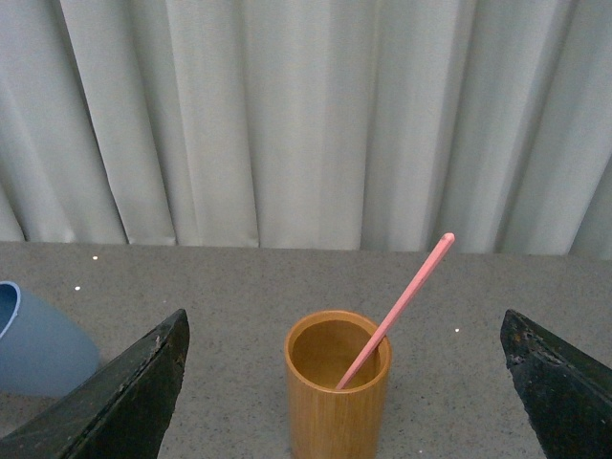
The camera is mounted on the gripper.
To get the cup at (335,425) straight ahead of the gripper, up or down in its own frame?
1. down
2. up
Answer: 1. down
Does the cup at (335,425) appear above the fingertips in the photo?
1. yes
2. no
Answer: 2. no
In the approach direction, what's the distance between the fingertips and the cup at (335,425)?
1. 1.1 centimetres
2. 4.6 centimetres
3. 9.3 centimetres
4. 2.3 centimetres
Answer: 3. 9.3 centimetres
